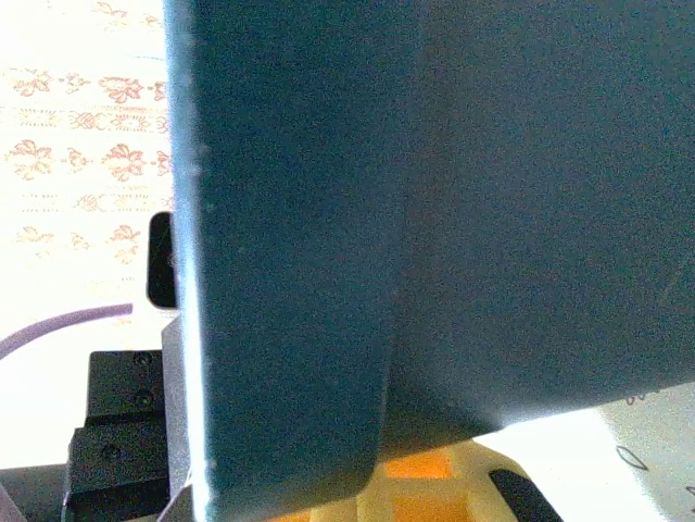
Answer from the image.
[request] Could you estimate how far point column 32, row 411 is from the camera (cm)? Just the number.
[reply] 63.3
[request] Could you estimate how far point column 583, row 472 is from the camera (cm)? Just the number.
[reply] 8.6
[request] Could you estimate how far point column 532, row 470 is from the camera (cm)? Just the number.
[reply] 9.9
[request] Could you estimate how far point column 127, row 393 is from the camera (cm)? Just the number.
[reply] 14.0
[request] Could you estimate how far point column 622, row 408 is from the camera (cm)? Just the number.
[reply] 7.8
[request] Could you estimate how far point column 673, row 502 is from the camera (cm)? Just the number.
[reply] 7.0
